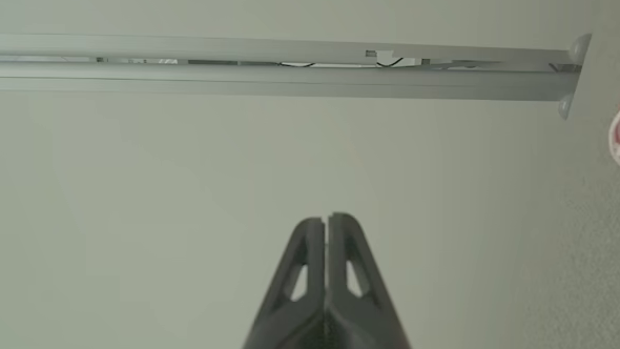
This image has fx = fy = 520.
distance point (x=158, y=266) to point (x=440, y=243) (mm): 469
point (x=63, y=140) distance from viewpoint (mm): 768
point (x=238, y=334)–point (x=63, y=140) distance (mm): 452
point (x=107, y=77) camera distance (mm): 702
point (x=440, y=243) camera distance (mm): 809
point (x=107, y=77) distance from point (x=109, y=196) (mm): 201
